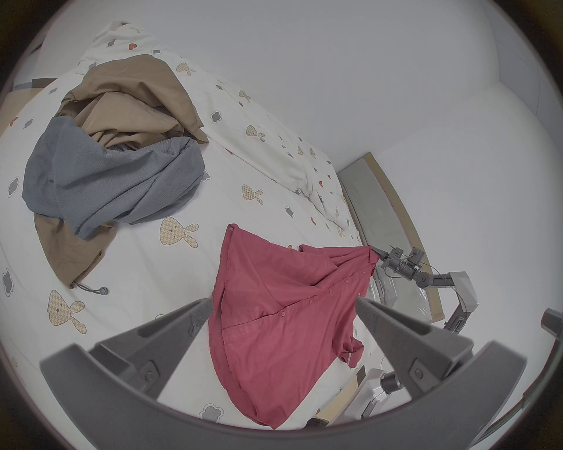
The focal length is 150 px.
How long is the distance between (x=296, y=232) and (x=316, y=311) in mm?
277

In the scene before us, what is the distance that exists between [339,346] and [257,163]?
71.4 cm

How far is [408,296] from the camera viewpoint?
0.805 m

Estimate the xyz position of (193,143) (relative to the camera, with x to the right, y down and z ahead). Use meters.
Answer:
(-0.174, -0.162, 0.251)

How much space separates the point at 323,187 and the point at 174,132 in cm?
76.7

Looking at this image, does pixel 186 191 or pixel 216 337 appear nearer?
pixel 216 337

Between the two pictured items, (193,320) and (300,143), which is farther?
(300,143)

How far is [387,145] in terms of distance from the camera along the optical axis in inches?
46.59

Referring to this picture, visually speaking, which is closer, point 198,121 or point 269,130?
point 198,121

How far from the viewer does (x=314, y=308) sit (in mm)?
418

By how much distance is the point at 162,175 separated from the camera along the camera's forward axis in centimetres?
20.3

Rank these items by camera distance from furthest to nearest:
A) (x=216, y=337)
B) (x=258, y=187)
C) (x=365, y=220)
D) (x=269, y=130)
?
1. (x=365, y=220)
2. (x=269, y=130)
3. (x=258, y=187)
4. (x=216, y=337)

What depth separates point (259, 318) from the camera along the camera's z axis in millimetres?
301

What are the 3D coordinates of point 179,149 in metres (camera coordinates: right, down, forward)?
(-0.187, -0.141, 0.228)

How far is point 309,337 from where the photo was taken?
1.201ft

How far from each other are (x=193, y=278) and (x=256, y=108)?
2.830ft

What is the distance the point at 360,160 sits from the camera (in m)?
1.295

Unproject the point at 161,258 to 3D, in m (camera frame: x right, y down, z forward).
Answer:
(-0.217, 0.058, 0.228)

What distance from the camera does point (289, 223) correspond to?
0.552 meters

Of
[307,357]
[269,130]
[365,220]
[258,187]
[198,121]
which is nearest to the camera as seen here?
[198,121]

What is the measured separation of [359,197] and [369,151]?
49.1 cm

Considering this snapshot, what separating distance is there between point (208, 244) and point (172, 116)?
279 mm

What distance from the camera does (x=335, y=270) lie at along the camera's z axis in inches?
19.27
